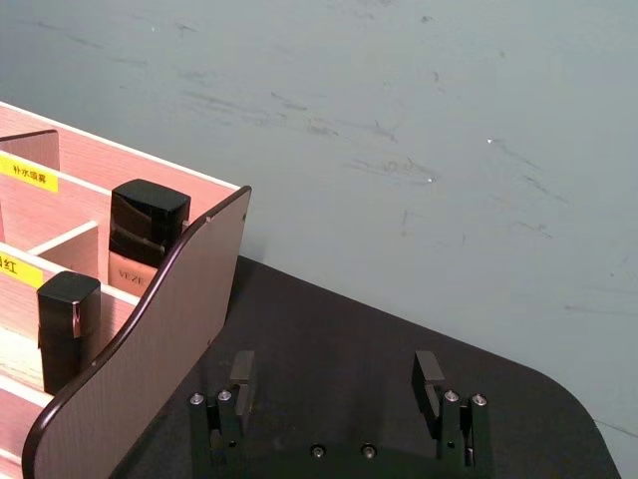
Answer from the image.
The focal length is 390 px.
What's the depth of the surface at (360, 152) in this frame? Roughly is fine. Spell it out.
Thirty-nine centimetres.

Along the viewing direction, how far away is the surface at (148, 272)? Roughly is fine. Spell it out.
Twenty-three centimetres.

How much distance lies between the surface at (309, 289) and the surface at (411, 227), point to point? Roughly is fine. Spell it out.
Thirteen centimetres.

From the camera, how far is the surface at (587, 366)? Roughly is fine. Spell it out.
Forty-two centimetres.

